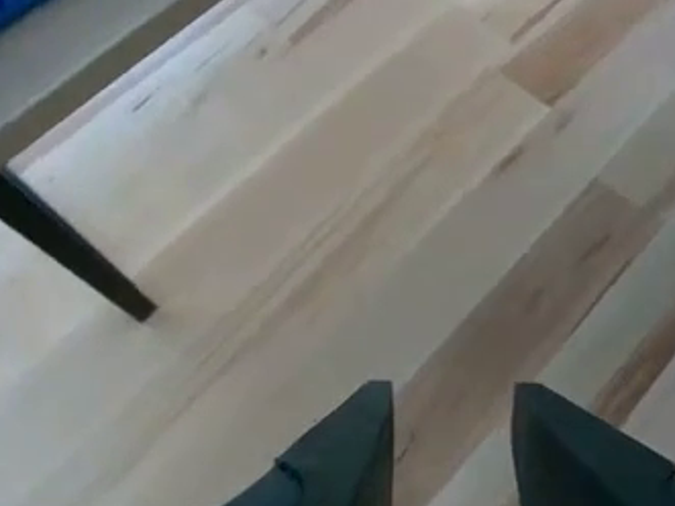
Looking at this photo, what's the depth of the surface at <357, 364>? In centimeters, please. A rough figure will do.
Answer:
31 cm
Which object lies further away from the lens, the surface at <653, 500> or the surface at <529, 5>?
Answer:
The surface at <529, 5>
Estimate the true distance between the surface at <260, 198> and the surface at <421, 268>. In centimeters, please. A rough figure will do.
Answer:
9 cm
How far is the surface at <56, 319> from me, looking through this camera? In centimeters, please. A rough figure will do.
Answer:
33 cm
